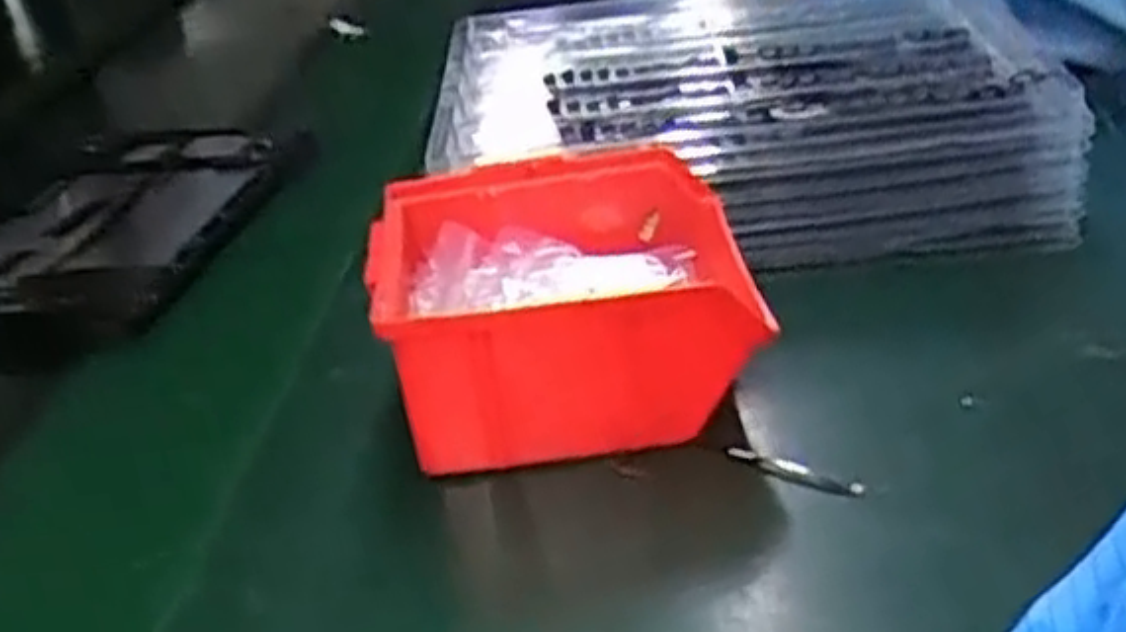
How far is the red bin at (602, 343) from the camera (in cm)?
48.7
